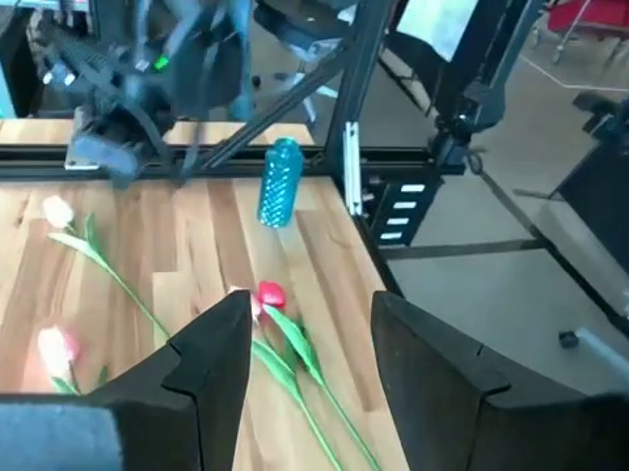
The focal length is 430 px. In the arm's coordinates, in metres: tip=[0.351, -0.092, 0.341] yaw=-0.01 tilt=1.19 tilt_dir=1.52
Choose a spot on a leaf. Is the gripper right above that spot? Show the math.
Leaf: pixel (288, 326)
Going straight down, the gripper lands: below the picture
Error right in the picture ≈ 0.041 m
Error up in the picture ≈ 0.235 m
Picture right, in the arm's axes = (cos(yaw), sin(yaw)) = (cos(-0.01), sin(-0.01)) = (1.000, -0.010)
Picture up, in the arm's axes = (-sin(yaw), cos(yaw)) = (0.010, 1.000)
Move = error right × picture right + error up × picture up = 0.041 × (1.000, -0.010) + 0.235 × (0.010, 1.000) = (0.043, 0.235) m
New position = tip + move = (0.351, -0.092) + (0.043, 0.235) = (0.394, 0.143) m
Distance to move = √(0.043² + 0.235²) = 0.239 m
Lined up (within 0.02 m)? 0.239 ≥ 0.02, so no
